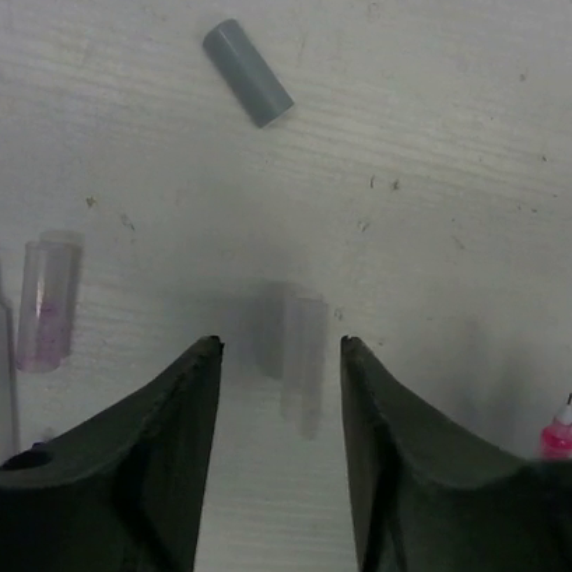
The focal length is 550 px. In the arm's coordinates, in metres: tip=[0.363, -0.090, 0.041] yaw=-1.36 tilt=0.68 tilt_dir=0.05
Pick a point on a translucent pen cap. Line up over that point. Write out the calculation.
Translucent pen cap: at (44, 330)
Where the gripper would land: (279, 315)
Gap right in the image ≈ -0.072 m
Gap up in the image ≈ -0.002 m
Image right, in the arm's axes = (cos(yaw), sin(yaw)) = (cos(-1.36), sin(-1.36)) = (0.209, -0.978)
Image up, in the arm's axes = (-sin(yaw), cos(yaw)) = (0.978, 0.209)
Move = gap right × image right + gap up × image up = -0.072 × (0.209, -0.978) + (-0.002) × (0.978, 0.209) = (-0.017, 0.070) m
Goal = tip + move = (0.363, -0.090) + (-0.017, 0.070) = (0.346, -0.020) m
Length of the move = √((-0.017)² + 0.070²) = 0.072 m
Lined up before the move (within 0.02 m)? 0.072 ≥ 0.02, so no
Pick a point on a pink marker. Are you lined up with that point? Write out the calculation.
Pink marker: at (555, 441)
Where the gripper would land: (279, 315)
Gap right in the image ≈ 0.070 m
Gap up in the image ≈ -0.023 m
Image right, in the arm's axes = (cos(yaw), sin(yaw)) = (cos(-1.36), sin(-1.36)) = (0.209, -0.978)
Image up, in the arm's axes = (-sin(yaw), cos(yaw)) = (0.978, 0.209)
Move = gap right × image right + gap up × image up = 0.070 × (0.209, -0.978) + (-0.023) × (0.978, 0.209) = (-0.008, -0.073) m
Goal = tip + move = (0.363, -0.090) + (-0.008, -0.073) = (0.355, -0.163) m
Length of the move = √((-0.008)² + (-0.073)²) = 0.073 m
Lined up (within 0.02 m)? 0.073 ≥ 0.02, so no
